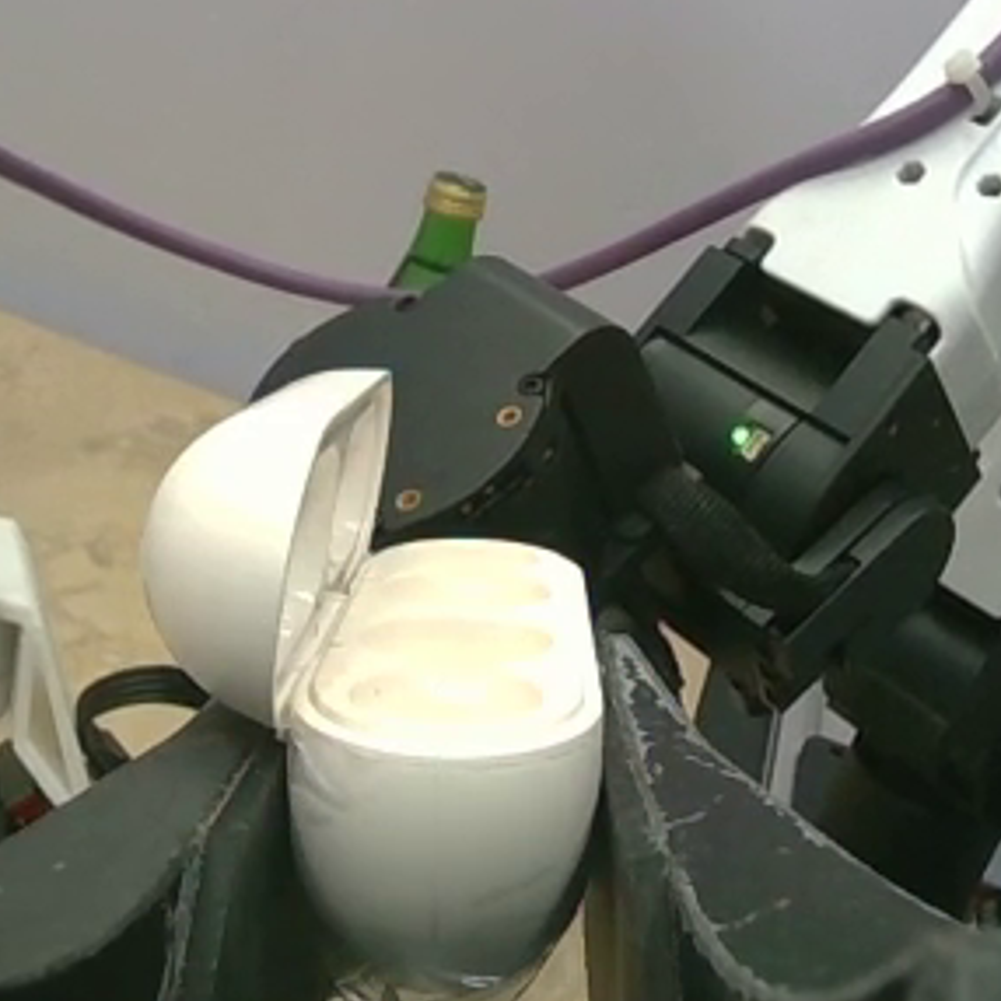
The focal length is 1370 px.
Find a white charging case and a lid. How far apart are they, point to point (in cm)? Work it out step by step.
White charging case: pixel (425, 673), depth ≈ 10.7 cm
Lid: pixel (260, 516), depth ≈ 10.1 cm
Difference across the image ≈ 1.7 cm
Depth difference = 10.7 - 10.1 = 0.6 cm
Distance = sqrt(difference across the image^2 + depth difference^2) = sqrt(1.7^2 + 0.6^2) = 1.8 cm
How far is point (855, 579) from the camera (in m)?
0.281
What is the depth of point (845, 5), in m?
0.687
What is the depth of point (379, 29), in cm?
75.2
